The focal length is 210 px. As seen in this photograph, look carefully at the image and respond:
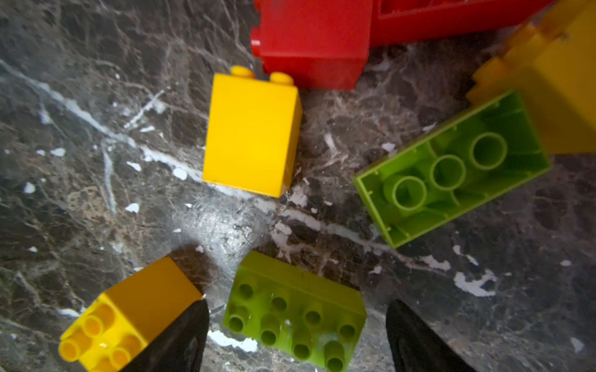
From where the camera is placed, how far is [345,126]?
0.344 ft

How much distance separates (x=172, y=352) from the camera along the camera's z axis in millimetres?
69

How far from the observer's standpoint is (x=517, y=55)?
0.08 meters

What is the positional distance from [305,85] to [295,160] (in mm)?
34

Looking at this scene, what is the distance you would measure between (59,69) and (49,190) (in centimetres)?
6.6

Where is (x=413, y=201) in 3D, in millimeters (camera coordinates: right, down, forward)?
(50, 4, 88)

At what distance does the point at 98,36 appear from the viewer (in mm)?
112

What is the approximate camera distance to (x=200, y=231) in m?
0.12

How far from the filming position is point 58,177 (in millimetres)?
124

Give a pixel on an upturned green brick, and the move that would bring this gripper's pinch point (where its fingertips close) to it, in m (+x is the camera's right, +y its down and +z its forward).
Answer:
(451,167), offset (0.063, -0.060, -0.009)

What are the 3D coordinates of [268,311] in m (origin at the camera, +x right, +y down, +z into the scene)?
(-0.013, 0.053, 0.098)

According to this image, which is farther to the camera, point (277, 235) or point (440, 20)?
point (277, 235)

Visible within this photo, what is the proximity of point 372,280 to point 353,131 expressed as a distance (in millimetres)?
74

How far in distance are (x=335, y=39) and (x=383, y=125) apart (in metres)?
0.05

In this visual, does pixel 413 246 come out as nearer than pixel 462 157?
No

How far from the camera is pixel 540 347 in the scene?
10.7 cm

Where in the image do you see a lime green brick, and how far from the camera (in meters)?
(294,315), 0.096 meters

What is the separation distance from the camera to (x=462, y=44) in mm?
96
